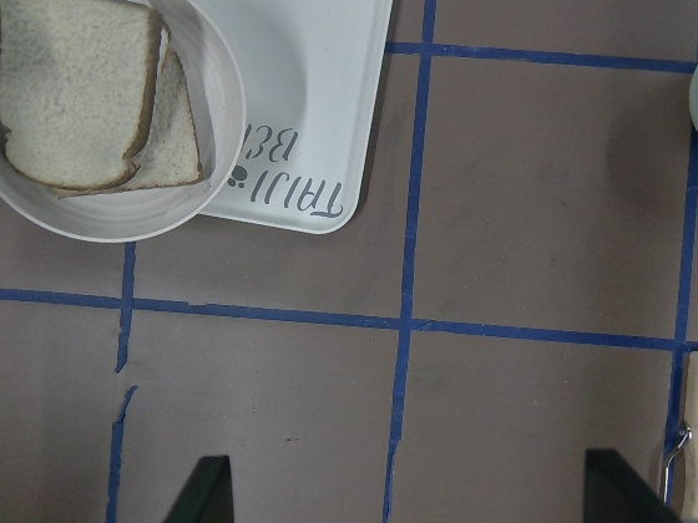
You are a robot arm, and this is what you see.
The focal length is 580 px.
Which way and how far, horizontally and vertically, to line the fingers up with the bread at (80, 54), in cm? A rough figure will do. Write numbers in words.
Left: twenty-one centimetres, up: eighteen centimetres
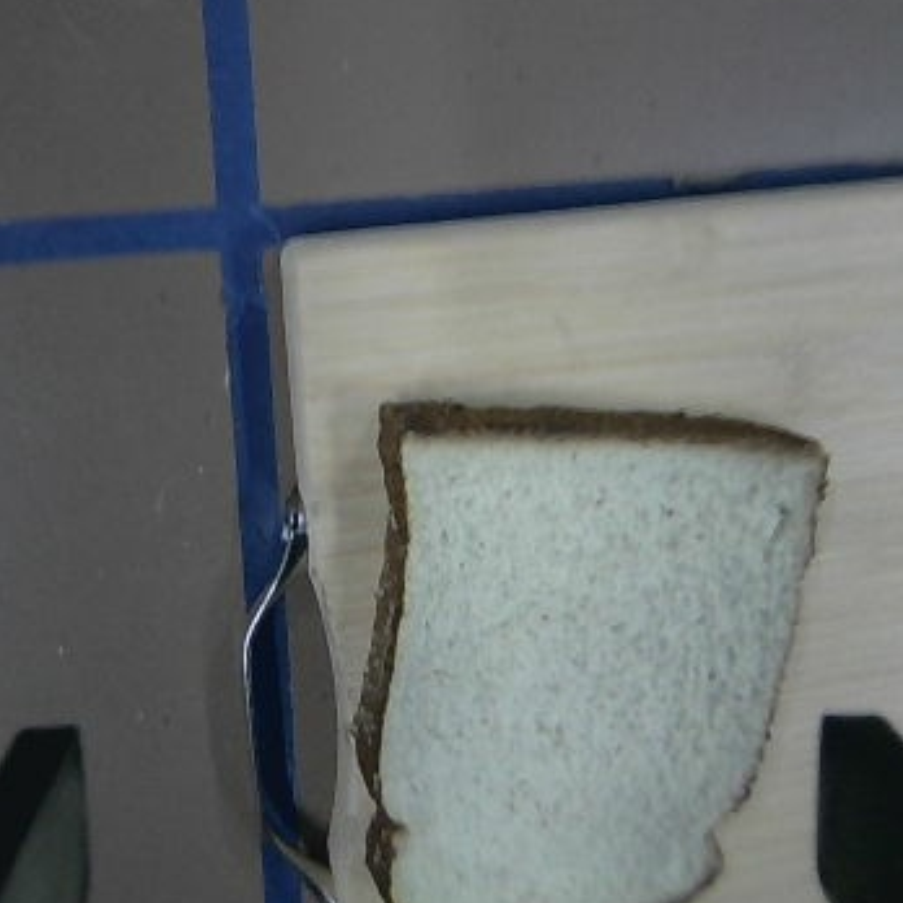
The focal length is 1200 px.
Which way and how far, horizontally and vertically, to line the fingers up with the wooden cutting board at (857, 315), in cm? A rough figure will do. Write numbers in words.
Right: eleven centimetres, up: five centimetres
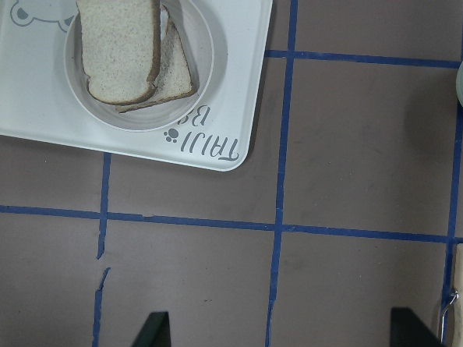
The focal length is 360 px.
Which way and how far, horizontally and vertically, to line the fingers up with the plate at (192, 27), in cm? A rough figure will do. Write numbers in words.
Left: nine centimetres, up: twenty-five centimetres
